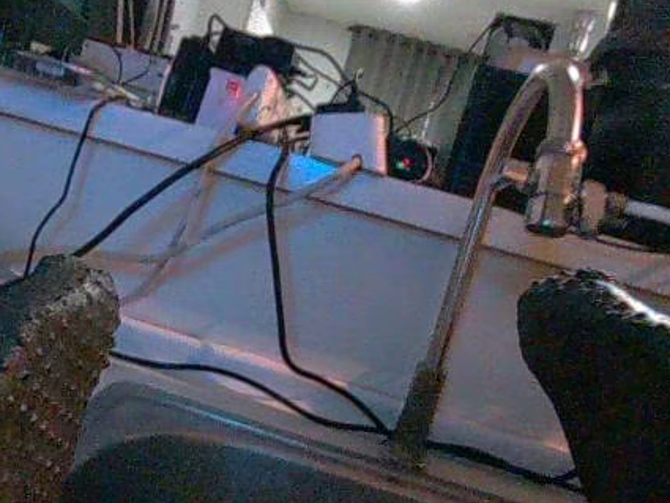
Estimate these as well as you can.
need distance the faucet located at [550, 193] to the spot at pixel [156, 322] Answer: 39.2 cm
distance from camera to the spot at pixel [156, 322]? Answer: 60.2 cm
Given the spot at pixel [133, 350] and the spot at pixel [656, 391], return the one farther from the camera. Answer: the spot at pixel [133, 350]
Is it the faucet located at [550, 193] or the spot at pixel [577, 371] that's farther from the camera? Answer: the faucet located at [550, 193]
